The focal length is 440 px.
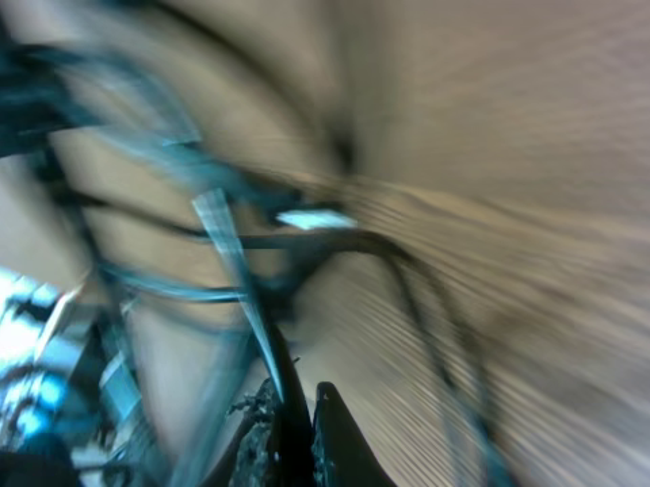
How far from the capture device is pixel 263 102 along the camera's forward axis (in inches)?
26.73

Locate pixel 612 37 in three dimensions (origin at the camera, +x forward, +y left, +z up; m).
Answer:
(0.231, -0.149, 0.108)

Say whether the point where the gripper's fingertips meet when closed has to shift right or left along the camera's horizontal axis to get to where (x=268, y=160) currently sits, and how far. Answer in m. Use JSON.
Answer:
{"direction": "left", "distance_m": 0.069}

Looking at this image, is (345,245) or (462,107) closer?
(462,107)

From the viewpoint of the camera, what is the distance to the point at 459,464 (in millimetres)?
212

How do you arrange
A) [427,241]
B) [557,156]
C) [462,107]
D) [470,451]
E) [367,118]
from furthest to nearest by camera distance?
[367,118]
[462,107]
[427,241]
[557,156]
[470,451]

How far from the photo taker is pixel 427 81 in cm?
35.0

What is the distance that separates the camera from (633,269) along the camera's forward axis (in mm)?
184

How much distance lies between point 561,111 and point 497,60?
0.075 m

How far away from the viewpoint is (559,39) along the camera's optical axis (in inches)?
10.18

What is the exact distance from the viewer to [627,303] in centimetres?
18.1

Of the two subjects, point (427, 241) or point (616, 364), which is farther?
point (427, 241)

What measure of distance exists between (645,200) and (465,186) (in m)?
0.101

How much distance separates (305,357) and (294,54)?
0.474 m

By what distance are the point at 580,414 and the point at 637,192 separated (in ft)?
0.321

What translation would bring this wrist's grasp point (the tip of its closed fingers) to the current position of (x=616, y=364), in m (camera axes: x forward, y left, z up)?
(0.081, -0.118, -0.013)

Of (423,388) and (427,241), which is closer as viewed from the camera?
(423,388)

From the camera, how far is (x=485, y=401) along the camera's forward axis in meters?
0.213

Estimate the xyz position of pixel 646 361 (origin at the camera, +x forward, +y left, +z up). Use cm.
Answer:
(16.8, -12.1, -4.5)

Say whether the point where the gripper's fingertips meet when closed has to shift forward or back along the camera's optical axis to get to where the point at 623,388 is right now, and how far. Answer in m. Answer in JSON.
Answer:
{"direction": "forward", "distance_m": 0.076}

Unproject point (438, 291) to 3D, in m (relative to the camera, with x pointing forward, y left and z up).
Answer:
(0.262, -0.066, -0.028)

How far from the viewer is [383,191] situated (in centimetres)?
34.0

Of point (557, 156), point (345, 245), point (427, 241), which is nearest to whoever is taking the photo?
point (557, 156)

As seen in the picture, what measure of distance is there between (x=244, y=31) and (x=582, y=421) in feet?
2.988

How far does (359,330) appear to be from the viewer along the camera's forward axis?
0.304m

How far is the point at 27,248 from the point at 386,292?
78.4cm

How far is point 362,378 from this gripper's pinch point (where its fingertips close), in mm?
199
